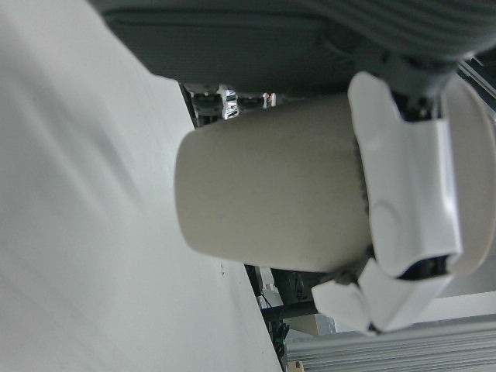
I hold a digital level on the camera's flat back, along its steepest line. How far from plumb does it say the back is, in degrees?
8
